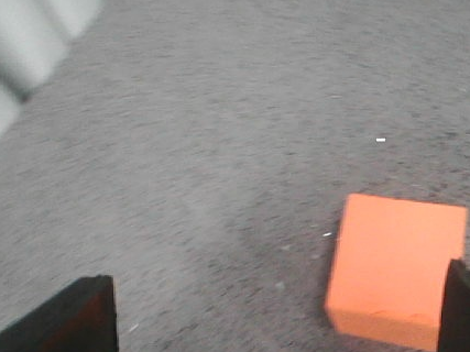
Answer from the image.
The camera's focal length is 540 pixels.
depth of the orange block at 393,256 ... 27 cm
